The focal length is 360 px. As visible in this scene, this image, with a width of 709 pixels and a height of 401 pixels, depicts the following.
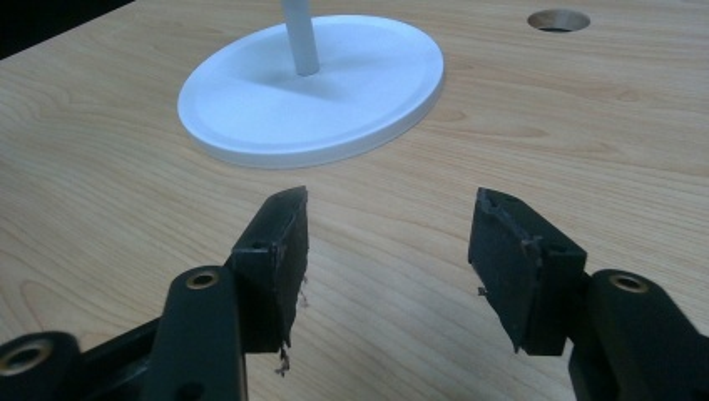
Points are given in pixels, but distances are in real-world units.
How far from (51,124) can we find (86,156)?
0.254 feet

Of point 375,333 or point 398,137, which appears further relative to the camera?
point 398,137

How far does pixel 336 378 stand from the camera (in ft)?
0.461

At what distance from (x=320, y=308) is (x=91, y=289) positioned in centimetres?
12.1

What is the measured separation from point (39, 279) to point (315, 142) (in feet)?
0.547

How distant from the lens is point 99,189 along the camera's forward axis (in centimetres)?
23.8

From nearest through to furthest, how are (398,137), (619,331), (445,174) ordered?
(619,331), (445,174), (398,137)

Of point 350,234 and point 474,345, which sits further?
point 350,234

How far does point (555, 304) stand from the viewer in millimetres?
73

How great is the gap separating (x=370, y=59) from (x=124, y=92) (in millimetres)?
227

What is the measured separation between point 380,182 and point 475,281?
78 millimetres

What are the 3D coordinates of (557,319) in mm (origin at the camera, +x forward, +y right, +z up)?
(74, 42, -25)

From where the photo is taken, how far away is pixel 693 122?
211 millimetres

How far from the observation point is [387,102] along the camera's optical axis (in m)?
0.246

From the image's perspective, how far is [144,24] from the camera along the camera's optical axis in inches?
17.72

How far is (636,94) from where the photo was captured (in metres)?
0.235

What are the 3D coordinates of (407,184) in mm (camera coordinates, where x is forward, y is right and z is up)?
(206, 30, 9)

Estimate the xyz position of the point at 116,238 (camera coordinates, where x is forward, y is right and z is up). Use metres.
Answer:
(0.206, -0.136, -0.022)

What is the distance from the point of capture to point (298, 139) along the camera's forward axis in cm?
23.1

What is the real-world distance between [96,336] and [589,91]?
319 millimetres

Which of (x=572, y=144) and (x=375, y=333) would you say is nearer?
(x=375, y=333)

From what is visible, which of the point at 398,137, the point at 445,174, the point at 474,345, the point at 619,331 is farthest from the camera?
the point at 398,137

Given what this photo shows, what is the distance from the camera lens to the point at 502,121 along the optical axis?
234 millimetres
